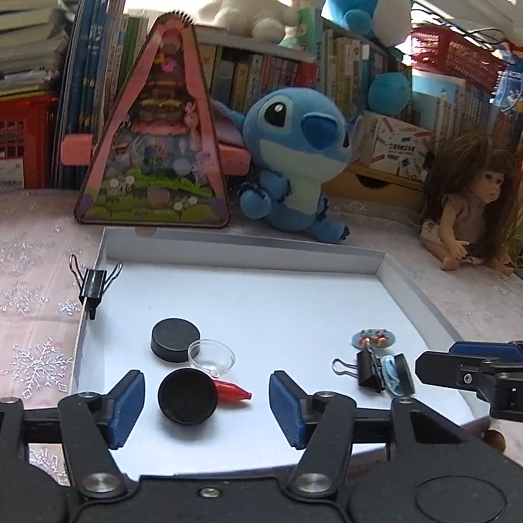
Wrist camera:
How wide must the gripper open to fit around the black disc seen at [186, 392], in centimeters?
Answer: 3.3 centimeters
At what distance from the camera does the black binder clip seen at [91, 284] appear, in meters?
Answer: 0.237 meters
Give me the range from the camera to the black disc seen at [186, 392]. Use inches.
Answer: 7.7 inches
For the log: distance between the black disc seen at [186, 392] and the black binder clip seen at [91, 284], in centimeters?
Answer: 10.0 centimeters
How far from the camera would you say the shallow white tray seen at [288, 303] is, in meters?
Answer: 0.314 meters
